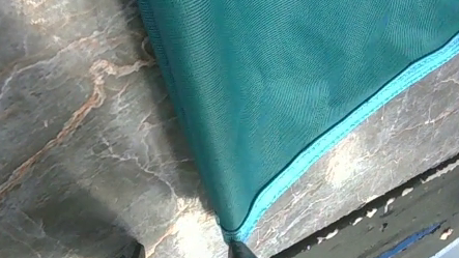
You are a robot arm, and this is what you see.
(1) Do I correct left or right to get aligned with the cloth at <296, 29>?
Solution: Easy: right.
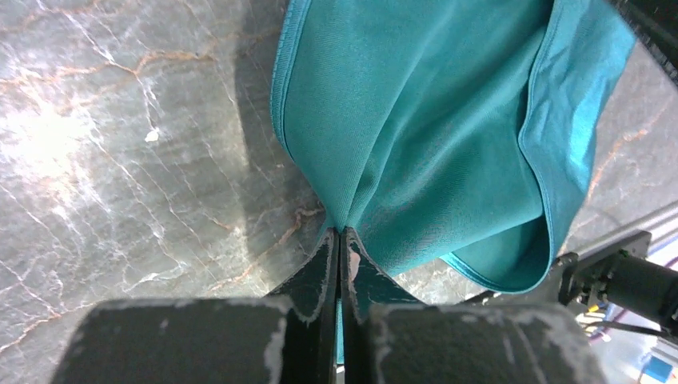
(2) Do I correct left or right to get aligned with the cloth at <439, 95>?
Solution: Easy: right.
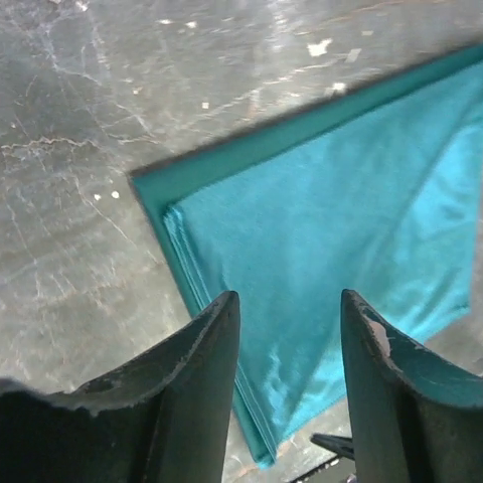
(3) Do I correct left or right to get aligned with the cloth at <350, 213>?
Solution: Easy: right.
